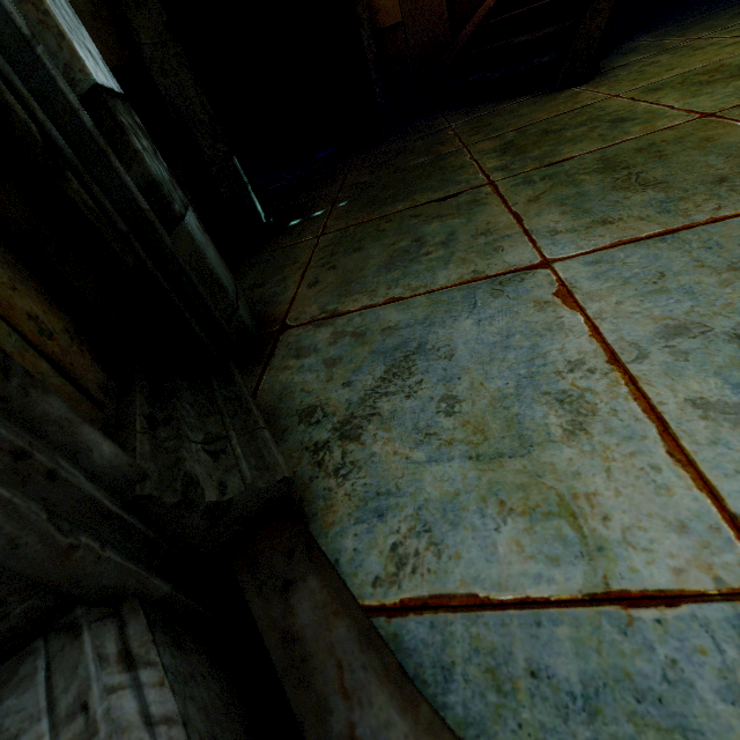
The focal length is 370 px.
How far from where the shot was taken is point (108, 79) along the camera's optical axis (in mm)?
1142

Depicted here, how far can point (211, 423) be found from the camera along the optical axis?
1.03m

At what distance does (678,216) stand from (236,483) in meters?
1.72

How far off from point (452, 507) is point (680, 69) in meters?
3.89

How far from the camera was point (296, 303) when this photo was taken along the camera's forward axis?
5.95 ft

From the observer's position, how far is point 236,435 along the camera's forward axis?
3.21ft

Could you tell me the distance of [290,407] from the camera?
122 centimetres

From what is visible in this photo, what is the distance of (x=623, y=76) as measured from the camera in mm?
3170

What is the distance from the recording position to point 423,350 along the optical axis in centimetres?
123

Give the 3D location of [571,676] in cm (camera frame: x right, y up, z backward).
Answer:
(30, -45, -54)

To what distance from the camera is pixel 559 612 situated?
23.8 inches

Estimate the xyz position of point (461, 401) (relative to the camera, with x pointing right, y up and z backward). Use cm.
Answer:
(25, -9, -101)

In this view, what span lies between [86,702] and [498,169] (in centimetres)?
282

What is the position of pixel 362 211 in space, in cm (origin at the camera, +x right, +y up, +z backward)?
(-5, 113, -263)

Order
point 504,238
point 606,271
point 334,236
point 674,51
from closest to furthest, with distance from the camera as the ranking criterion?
point 606,271, point 504,238, point 334,236, point 674,51

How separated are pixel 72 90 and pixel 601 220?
5.93 ft

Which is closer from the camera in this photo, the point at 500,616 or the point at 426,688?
the point at 426,688

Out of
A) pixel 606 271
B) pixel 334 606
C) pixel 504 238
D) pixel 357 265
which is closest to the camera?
pixel 334 606

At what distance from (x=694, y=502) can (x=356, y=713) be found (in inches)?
26.5

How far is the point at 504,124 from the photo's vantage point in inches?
127

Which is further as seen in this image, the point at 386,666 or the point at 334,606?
the point at 334,606

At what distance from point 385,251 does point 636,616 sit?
174 centimetres

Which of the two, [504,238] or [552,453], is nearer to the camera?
[552,453]
